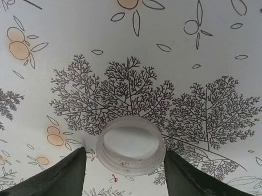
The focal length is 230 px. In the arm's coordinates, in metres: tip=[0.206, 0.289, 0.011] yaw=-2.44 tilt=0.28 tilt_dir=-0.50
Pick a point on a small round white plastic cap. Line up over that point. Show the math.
Small round white plastic cap: pixel (130, 145)
Going straight down, the gripper lands at: (124, 154)
Error right in the image ≈ 0.003 m
Error up in the image ≈ 0.008 m
Image right, in the arm's axes = (cos(yaw), sin(yaw)) = (cos(-2.44), sin(-2.44)) = (-0.764, -0.645)
Image up, in the arm's axes = (-sin(yaw), cos(yaw)) = (0.645, -0.764)
Move = error right * image right + error up * image up = 0.003 * (-0.764, -0.645) + 0.008 * (0.645, -0.764) = (0.003, -0.008) m
Goal = tip + move = (0.206, 0.289) + (0.003, -0.008) = (0.209, 0.281) m
Distance to move = sqrt(0.003^2 + (-0.008)^2) = 0.009 m
Already lined up (within 0.02 m)? 0.009 < 0.02, so yes
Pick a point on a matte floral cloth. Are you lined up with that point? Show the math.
Matte floral cloth: pixel (115, 46)
Going straight down, the gripper lands at: (124, 154)
Error right in the image ≈ -0.005 m
Error up in the image ≈ 0.070 m
Image right, in the arm's axes = (cos(yaw), sin(yaw)) = (cos(-2.44), sin(-2.44)) = (-0.764, -0.645)
Image up, in the arm's axes = (-sin(yaw), cos(yaw)) = (0.645, -0.764)
Move = error right * image right + error up * image up = -0.005 * (-0.764, -0.645) + 0.070 * (0.645, -0.764) = (0.049, -0.050) m
Goal = tip + move = (0.206, 0.289) + (0.049, -0.050) = (0.255, 0.239) m
Distance to move = sqrt(0.049^2 + (-0.050)^2) = 0.070 m
Lined up (within 0.02 m)? 0.070 >= 0.02, so no
